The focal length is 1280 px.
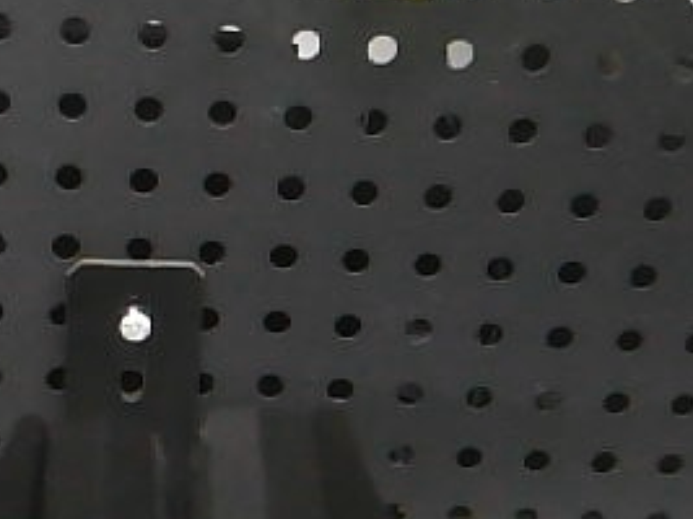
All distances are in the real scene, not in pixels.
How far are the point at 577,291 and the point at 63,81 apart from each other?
12.2 cm

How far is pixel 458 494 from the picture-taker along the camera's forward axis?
30.9cm

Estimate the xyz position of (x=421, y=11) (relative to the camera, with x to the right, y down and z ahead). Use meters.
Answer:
(0.015, -0.050, 0.262)

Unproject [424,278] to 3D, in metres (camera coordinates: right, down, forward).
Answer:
(0.017, 0.004, 0.285)

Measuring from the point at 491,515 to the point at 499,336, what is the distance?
0.151 feet

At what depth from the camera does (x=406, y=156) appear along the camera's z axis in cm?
27.4

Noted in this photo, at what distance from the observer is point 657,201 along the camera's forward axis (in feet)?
0.966

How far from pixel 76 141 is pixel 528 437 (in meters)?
0.125

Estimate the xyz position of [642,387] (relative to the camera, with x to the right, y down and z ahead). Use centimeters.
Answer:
(6.6, 2.9, 30.5)

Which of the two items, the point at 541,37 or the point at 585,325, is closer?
the point at 541,37

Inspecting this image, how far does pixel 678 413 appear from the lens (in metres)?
0.310

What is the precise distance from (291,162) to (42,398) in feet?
0.254

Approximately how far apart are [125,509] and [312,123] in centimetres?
18.0

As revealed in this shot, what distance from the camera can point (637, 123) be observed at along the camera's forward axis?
278 millimetres

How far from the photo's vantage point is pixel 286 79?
0.263 meters

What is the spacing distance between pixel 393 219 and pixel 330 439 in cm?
17.5

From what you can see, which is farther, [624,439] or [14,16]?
[624,439]

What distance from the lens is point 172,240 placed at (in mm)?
273

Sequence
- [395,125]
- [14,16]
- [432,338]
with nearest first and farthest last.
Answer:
1. [14,16]
2. [395,125]
3. [432,338]

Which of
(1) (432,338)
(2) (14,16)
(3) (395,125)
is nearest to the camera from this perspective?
(2) (14,16)

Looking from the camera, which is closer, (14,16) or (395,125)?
(14,16)

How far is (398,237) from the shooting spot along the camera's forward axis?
0.281 meters

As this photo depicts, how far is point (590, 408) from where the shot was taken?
1.000 ft
